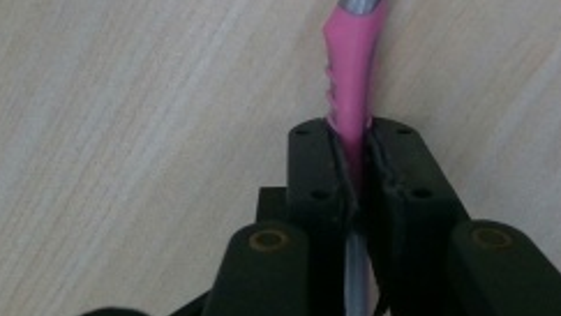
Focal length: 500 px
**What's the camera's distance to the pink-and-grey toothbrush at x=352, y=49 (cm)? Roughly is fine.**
The pink-and-grey toothbrush at x=352, y=49 appears at a camera distance of 9cm.

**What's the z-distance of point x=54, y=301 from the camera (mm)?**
The depth of point x=54, y=301 is 127mm.

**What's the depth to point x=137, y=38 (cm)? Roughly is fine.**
From the viewpoint of this photo, point x=137, y=38 is 11cm away.

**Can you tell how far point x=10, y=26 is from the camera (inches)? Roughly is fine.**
Relative to the camera, point x=10, y=26 sits at a depth of 4in.

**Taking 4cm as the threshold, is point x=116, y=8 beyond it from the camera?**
yes

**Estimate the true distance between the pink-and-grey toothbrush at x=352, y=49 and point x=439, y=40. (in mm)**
Measured in 3D, the distance from the pink-and-grey toothbrush at x=352, y=49 to point x=439, y=40 is 25mm.

